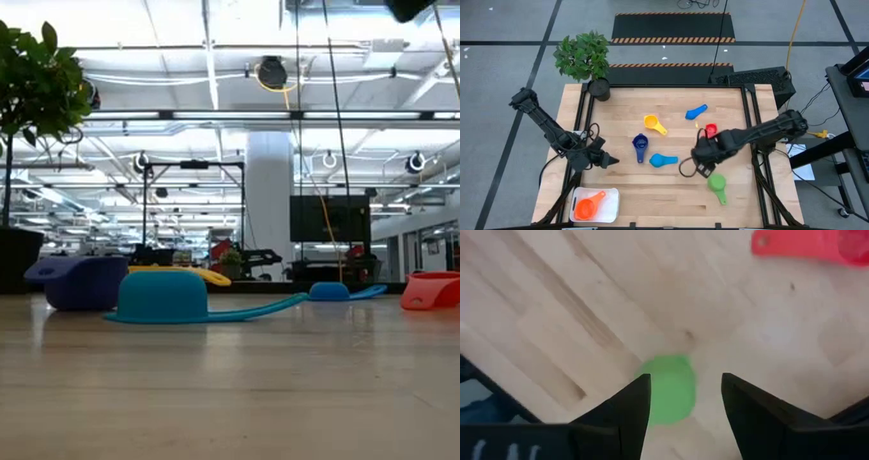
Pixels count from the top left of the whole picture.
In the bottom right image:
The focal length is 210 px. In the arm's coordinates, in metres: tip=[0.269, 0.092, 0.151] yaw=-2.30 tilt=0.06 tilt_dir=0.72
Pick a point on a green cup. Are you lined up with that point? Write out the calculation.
Green cup: pixel (667, 389)
Going straight down, the gripper lands at: (681, 318)
Error right in the picture ≈ -0.014 m
Error up in the picture ≈ -0.074 m
Picture right, in the arm's axes = (cos(yaw), sin(yaw)) = (cos(-2.30), sin(-2.30)) = (-0.666, -0.746)
Picture up, in the arm's axes = (-sin(yaw), cos(yaw)) = (0.746, -0.666)
Move = error right × picture right + error up × picture up = -0.014 × (-0.666, -0.746) + (-0.074) × (0.746, -0.666) = (-0.046, 0.060) m
Goal = tip + move = (0.269, 0.092) + (-0.046, 0.060) = (0.223, 0.152) m
Length of the move = √((-0.046)² + 0.060²) = 0.076 m
Lined up (within 0.02 m)? 0.076 ≥ 0.02, so no
